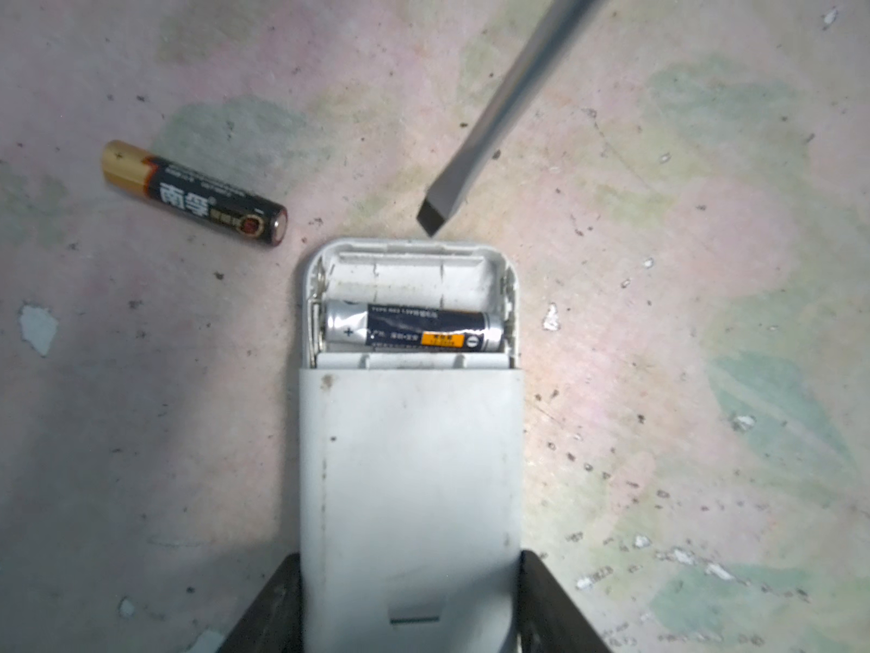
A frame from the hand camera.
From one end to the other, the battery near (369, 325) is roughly 0.044 m.
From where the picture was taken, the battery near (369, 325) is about 0.087 m away.
